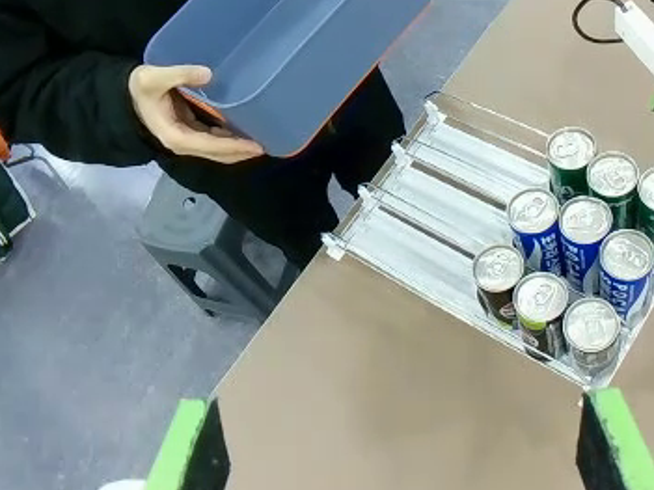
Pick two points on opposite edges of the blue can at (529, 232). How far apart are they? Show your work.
True span ≈ 4.3 cm
Endpoints: (514, 233), (558, 231)
Apparent span = √((558 − 514)² + (233 − 231)²) = 44 px
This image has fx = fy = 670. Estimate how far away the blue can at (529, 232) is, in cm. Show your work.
Distance = focal length × true span ÷ apparent span = 670 × 4.3 ÷ 44 = 65.5 cm
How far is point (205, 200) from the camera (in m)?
1.580
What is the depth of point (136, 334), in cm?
193.2
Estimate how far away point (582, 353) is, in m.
0.583
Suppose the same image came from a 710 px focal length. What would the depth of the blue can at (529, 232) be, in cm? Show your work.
Distance = focal length × true span ÷ apparent span = 710 × 4.3 ÷ 44 = 69.4 cm
